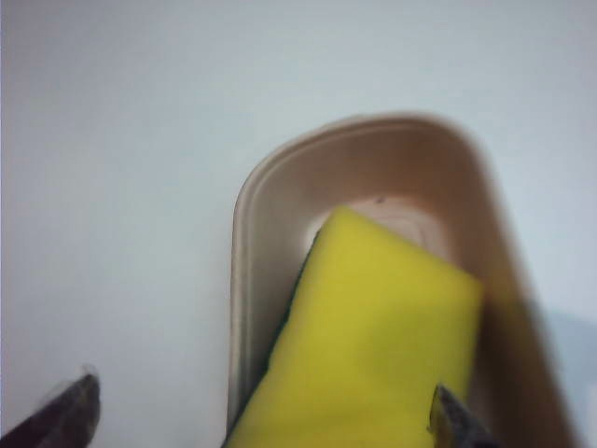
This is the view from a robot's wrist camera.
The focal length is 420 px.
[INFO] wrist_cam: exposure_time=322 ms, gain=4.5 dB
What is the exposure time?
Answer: The exposure time is 322 ms.
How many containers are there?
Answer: There is one container.
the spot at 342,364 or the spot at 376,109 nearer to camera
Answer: Out of the spot at 342,364 and the spot at 376,109, closest to the camera is the spot at 342,364.
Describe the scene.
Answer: A yellow sponge-like block with a dark green underside sits in a beige, round-cornered container on a plain pale surface. Dark, blurry gripper tips show at the lower edges of the view.
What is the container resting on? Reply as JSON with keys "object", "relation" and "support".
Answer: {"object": "container", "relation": "on", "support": "pale surface"}
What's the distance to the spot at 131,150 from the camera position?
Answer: In this image, the depth of the spot at 131,150 is roughly 33.8 cm.
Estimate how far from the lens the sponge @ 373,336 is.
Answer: The camera is separated from the sponge @ 373,336 by 15.2 cm.
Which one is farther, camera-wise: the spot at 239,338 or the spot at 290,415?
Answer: From the camera's viewpoint, the farther of the spot at 239,338 and the spot at 290,415 is the spot at 239,338.
